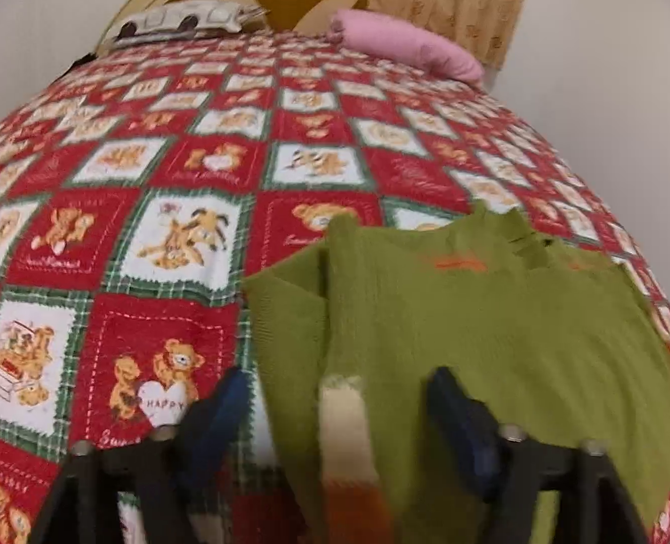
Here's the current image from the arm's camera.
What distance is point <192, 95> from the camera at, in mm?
roughly 359 millimeters

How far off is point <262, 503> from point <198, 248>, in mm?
roughly 145 millimeters

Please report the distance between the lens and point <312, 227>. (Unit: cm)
roughly 20.6 centimeters

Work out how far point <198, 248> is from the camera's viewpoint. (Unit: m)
roughly 0.176 meters

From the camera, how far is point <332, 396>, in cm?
roughly 10.4 centimeters

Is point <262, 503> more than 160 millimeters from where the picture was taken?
no

